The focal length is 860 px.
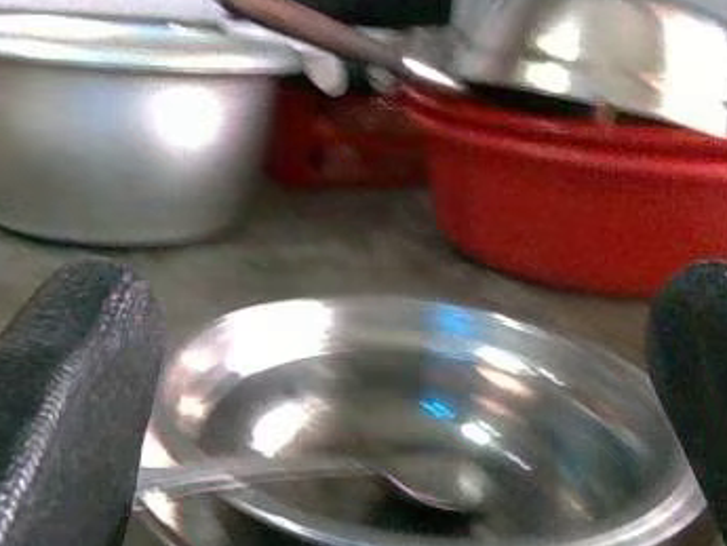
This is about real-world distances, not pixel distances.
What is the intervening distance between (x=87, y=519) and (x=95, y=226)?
426 millimetres

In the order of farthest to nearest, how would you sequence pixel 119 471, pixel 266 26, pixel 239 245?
pixel 239 245 → pixel 266 26 → pixel 119 471

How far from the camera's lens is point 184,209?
19.02 inches

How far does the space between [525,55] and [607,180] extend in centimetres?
8.7

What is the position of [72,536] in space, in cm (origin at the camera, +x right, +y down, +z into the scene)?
(-2.3, 2.1, 6.8)

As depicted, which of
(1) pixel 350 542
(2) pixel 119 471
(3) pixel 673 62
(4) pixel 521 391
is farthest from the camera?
(3) pixel 673 62

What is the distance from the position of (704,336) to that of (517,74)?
38.8 centimetres

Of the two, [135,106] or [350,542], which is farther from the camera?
[135,106]

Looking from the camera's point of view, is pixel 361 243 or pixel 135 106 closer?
pixel 135 106

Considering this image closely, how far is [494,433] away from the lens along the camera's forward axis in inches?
11.02

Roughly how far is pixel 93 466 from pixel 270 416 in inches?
8.16

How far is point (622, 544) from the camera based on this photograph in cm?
19.3

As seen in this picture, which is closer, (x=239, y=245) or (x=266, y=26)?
(x=266, y=26)

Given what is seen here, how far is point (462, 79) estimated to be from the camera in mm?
469

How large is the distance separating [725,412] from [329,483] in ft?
0.66

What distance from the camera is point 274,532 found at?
0.19 metres

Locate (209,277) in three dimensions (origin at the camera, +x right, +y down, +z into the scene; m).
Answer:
(-0.084, 0.002, 0.460)

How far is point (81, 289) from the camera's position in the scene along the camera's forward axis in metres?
0.08

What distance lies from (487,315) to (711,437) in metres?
0.21

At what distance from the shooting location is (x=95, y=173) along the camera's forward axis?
45.6 cm

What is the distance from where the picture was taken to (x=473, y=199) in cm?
48.5

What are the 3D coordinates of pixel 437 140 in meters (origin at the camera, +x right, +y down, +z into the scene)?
(0.043, -0.078, 0.496)

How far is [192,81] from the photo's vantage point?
441 millimetres
